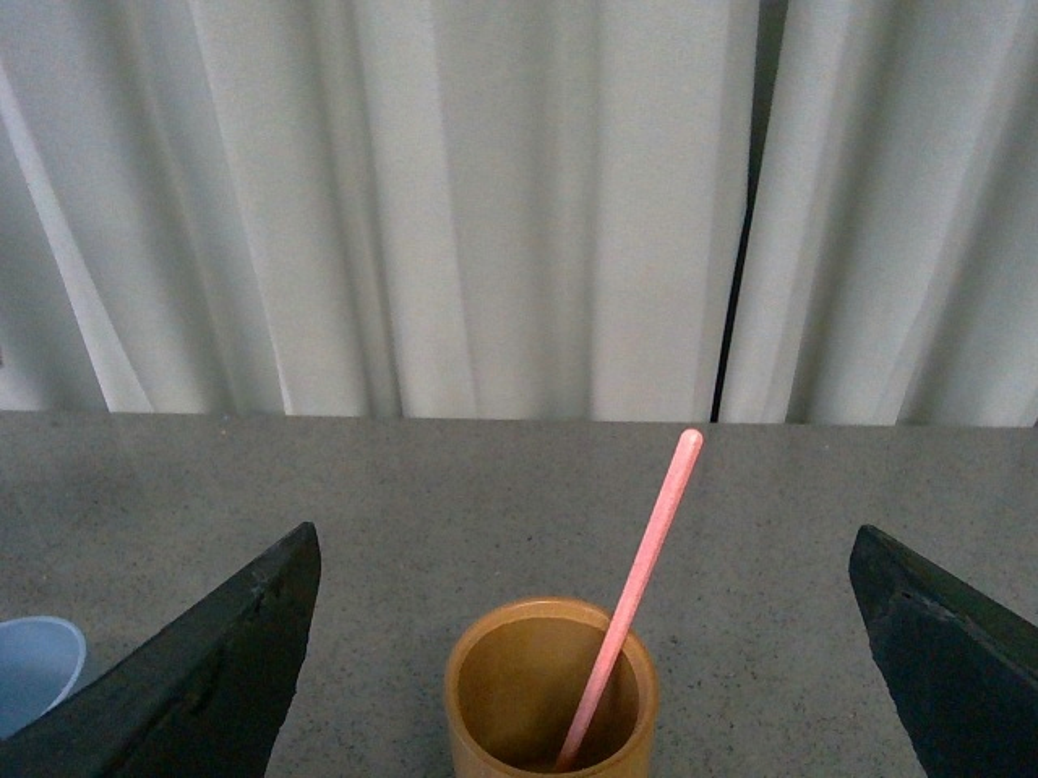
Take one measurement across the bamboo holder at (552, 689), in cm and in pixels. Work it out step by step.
Physical size ≈ 8.2 cm
Opposite edges: (445, 687), (657, 687)
Size in pixels = 657 − 445 = 212 px
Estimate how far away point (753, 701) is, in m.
0.378
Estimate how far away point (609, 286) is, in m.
0.588
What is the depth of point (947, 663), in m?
0.079
